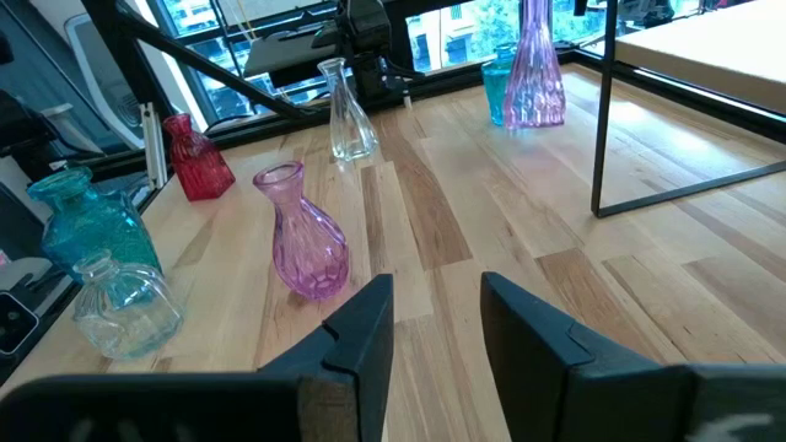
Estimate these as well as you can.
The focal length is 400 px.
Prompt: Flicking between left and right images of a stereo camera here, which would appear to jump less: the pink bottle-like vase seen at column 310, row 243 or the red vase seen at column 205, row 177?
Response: the red vase

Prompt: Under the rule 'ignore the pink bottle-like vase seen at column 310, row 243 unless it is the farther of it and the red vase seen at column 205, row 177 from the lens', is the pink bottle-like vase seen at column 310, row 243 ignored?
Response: yes

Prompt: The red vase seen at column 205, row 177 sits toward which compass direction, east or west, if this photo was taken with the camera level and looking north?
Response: west

